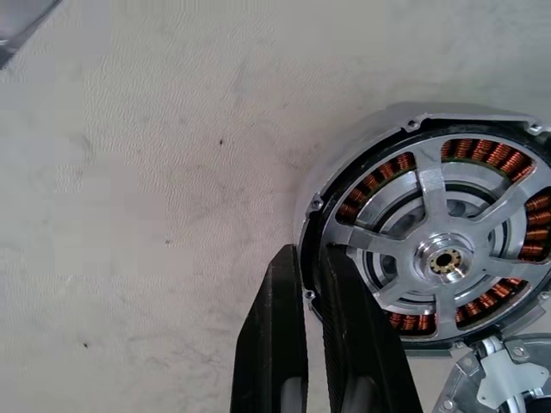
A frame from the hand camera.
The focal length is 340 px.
Which of the spoked rotor at (439, 255) and pixel (436, 51) is at the front, depth-wise?
[A] pixel (436, 51)
[B] the spoked rotor at (439, 255)

B

Say whether pixel (21, 320) is located less than 30 cm from the camera that shot this.
[A] No
[B] Yes

B

Please give distance of pixel (15, 261) from the spoked rotor at (439, 255).
[A] 8.4 cm
[B] 15.0 cm

B

Can you tell how far pixel (442, 182) is from the camera?
[A] 4.8 cm
[B] 17.1 cm
[C] 32.5 cm
[D] 9.0 cm

D

